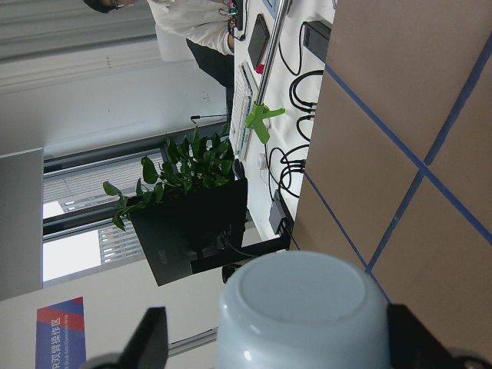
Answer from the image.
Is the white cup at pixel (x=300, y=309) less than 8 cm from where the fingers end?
yes
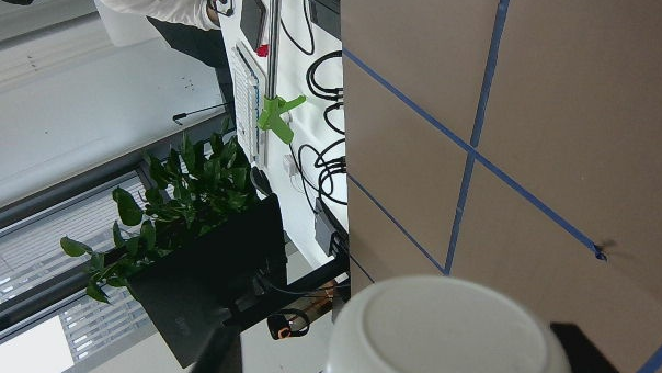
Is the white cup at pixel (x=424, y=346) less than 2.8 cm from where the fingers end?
no
